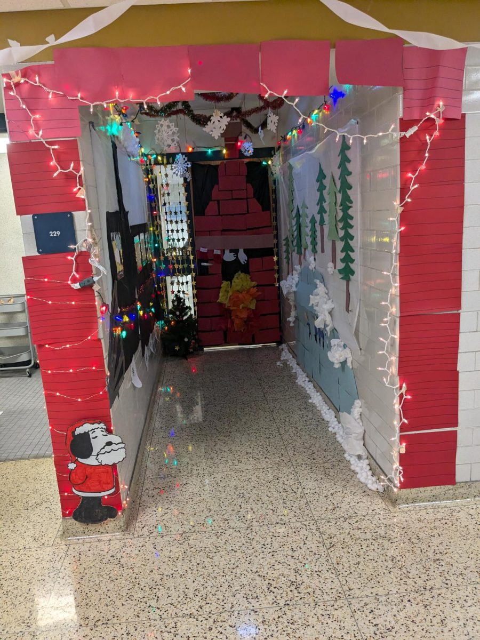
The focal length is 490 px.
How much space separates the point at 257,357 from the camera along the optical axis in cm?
566

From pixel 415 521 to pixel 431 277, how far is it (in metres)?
1.29

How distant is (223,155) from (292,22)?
3.42m

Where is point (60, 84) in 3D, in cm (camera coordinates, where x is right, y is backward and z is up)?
(-81, -219, 106)

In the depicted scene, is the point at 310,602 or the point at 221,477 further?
the point at 221,477

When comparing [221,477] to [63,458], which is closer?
[63,458]

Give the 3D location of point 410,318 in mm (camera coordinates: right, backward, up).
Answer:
(888, -2533, 7)

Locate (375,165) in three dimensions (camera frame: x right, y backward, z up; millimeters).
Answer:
(734, -2637, 835)

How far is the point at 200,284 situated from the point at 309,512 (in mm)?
3642

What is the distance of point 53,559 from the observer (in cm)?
249

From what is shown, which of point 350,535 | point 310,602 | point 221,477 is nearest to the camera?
point 310,602

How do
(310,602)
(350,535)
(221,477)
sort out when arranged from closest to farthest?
1. (310,602)
2. (350,535)
3. (221,477)

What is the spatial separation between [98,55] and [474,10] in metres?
1.75

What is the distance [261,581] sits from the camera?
7.33ft

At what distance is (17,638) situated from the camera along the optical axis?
2023 millimetres

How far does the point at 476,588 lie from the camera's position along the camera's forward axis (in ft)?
6.96

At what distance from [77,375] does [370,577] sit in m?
1.72

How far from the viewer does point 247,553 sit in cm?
242

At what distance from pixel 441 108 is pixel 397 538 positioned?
6.93ft

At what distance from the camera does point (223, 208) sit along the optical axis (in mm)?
5727

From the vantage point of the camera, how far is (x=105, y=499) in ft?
8.61

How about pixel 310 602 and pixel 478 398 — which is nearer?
pixel 310 602

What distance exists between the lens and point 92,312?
2.47 m
